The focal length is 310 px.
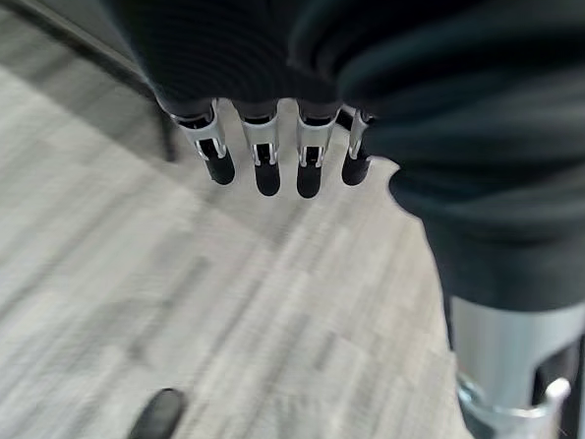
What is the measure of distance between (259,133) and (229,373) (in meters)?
0.544

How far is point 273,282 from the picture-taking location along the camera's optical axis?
2.203 feet

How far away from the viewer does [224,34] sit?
0.227 feet

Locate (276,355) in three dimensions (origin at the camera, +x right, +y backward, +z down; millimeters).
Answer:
(-32, -602, 274)

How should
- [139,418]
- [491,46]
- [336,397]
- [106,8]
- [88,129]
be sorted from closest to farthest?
[491,46] → [106,8] → [139,418] → [336,397] → [88,129]

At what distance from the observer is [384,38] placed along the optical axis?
53mm

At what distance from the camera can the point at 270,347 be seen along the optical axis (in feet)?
1.987

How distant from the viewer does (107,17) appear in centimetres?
7.2

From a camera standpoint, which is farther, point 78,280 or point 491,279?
point 78,280

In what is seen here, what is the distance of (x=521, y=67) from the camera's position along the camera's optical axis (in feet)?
0.148

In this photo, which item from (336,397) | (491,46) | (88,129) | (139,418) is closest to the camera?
(491,46)

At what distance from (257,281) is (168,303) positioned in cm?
18.0

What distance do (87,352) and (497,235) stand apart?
64.9 cm

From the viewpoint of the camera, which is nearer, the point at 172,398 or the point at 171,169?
the point at 172,398

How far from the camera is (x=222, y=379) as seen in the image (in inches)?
21.96

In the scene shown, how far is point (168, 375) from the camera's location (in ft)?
1.767

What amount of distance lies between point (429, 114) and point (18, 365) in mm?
693

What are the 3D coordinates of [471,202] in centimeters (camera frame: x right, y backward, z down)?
(3.3, -5.8, -0.3)

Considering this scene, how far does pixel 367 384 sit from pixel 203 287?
39.9cm

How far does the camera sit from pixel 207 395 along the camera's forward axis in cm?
54.1

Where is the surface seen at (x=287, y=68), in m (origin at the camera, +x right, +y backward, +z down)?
(-0.001, -0.077, -0.036)

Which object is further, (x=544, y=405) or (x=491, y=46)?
(x=544, y=405)

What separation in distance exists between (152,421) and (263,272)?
13.03 inches
